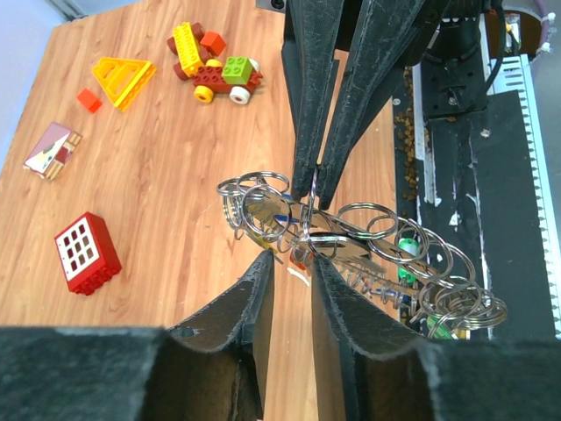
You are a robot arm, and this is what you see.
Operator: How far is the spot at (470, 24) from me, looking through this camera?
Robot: About 41.6 centimeters.
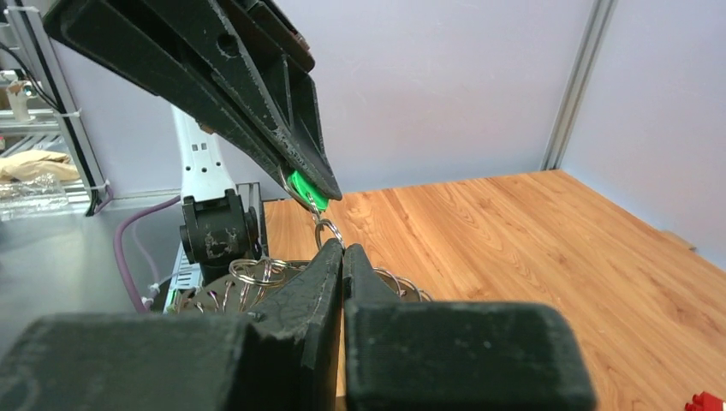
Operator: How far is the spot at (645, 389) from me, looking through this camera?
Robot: About 40.8 centimeters.
